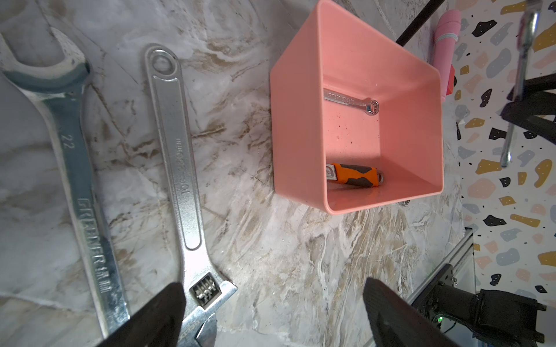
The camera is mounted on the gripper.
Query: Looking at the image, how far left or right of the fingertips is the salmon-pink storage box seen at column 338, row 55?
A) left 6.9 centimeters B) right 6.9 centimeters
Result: B) right 6.9 centimeters
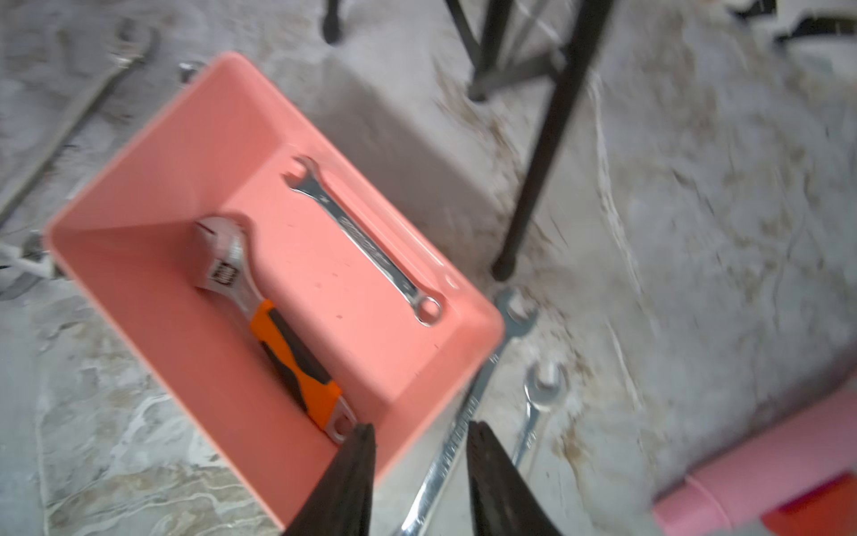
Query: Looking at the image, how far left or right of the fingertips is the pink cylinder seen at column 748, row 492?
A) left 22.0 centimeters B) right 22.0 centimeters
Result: B) right 22.0 centimeters
